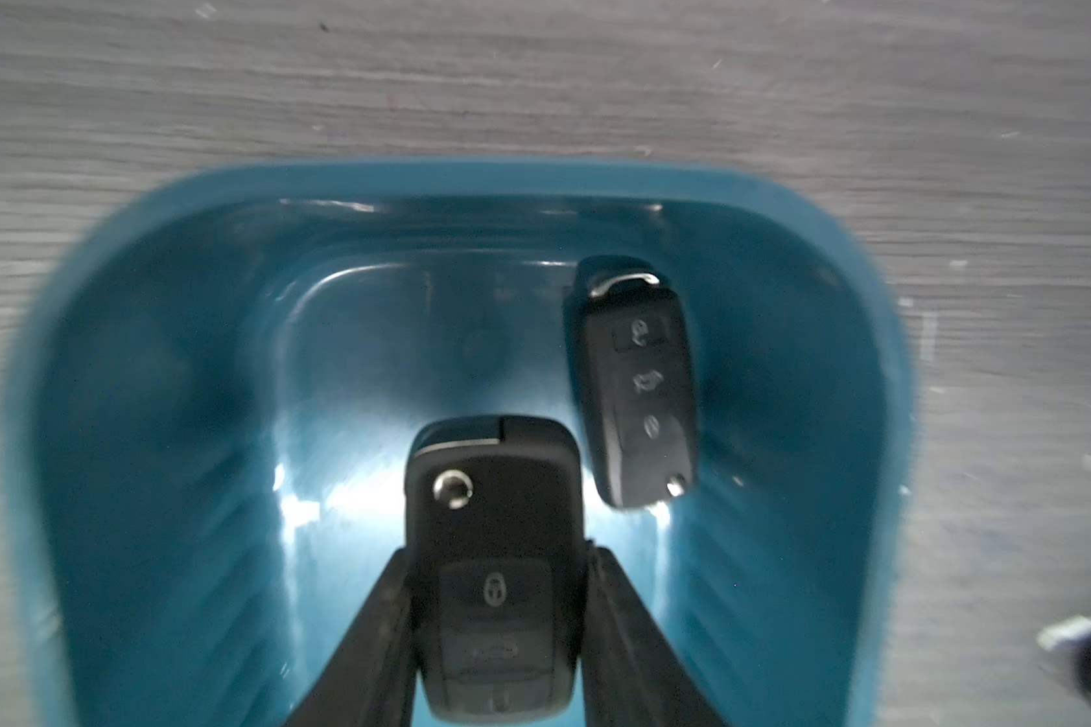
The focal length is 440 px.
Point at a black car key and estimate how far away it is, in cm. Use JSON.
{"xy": [493, 473], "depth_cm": 7.1}
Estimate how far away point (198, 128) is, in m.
0.121
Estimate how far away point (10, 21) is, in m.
0.112
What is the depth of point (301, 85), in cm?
12.1
